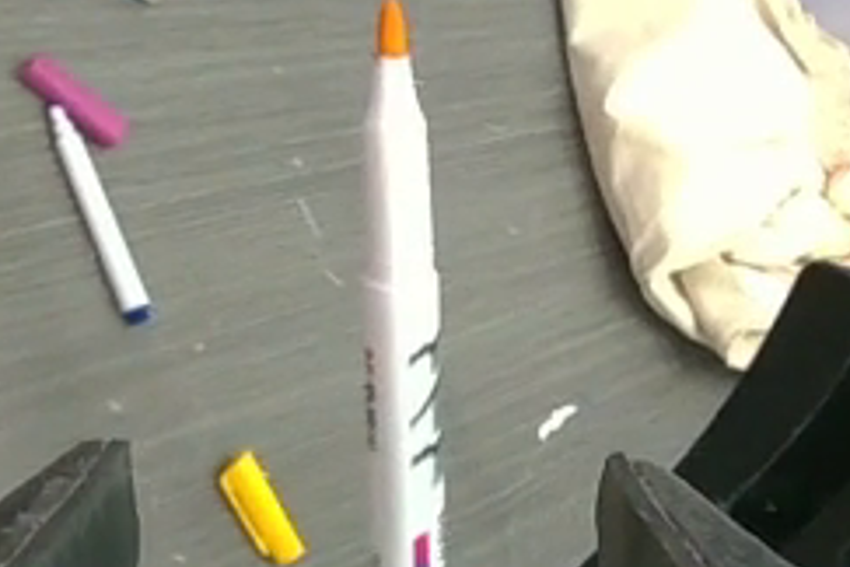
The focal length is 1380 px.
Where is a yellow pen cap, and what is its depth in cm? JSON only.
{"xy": [246, 484], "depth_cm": 48.4}
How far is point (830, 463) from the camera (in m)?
0.23
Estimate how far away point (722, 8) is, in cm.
74.3
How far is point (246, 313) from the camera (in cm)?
52.2
